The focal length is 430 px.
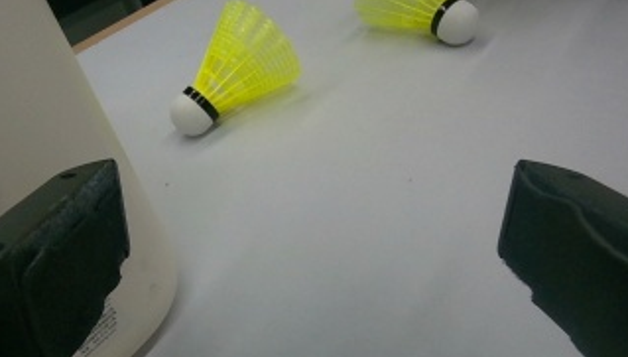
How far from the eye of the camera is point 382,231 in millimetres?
185

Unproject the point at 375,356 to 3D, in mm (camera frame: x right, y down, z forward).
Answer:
(20, 60, 143)

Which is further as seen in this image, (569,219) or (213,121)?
(213,121)

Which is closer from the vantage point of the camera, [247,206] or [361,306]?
[361,306]

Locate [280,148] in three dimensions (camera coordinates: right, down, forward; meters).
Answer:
(-0.019, -0.017, 0.243)

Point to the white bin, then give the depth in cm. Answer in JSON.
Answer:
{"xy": [14, 158], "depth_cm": 10.9}

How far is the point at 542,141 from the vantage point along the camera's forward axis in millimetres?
215

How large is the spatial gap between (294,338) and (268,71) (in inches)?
6.96

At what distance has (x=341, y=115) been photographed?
0.259 meters

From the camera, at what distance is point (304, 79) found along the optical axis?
30.0 centimetres

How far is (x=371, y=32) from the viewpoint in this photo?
342mm

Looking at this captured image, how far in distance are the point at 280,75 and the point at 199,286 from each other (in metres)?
0.157

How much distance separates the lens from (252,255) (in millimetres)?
185

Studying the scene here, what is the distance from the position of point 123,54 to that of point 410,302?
0.366m

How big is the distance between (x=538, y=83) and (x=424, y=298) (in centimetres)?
16.1

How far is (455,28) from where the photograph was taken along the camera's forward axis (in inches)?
11.18

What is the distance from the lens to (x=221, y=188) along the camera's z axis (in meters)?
0.224

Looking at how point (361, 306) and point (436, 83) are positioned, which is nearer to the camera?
point (361, 306)
